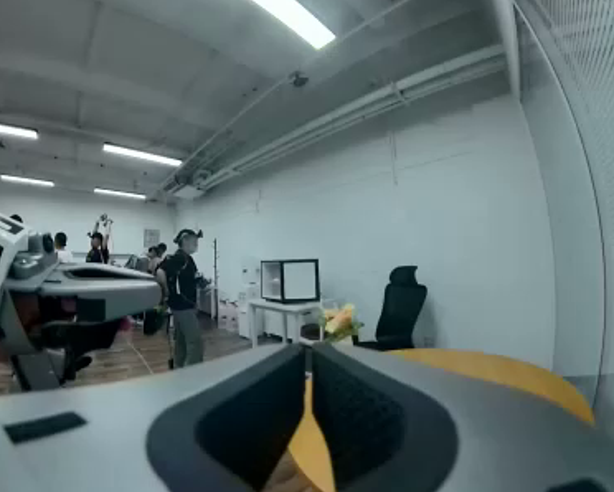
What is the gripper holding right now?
The gripper doesn't appear to be holding anything.
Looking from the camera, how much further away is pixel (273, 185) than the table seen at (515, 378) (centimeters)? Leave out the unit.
303
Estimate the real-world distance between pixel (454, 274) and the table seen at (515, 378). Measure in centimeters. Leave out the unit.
146
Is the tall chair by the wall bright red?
No, the chair by the wall is black.
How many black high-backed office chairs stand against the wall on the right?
There is one black high-backed office chair there.
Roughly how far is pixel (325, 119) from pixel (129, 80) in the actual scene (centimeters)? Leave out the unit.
262
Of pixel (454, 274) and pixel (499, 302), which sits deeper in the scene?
pixel (454, 274)
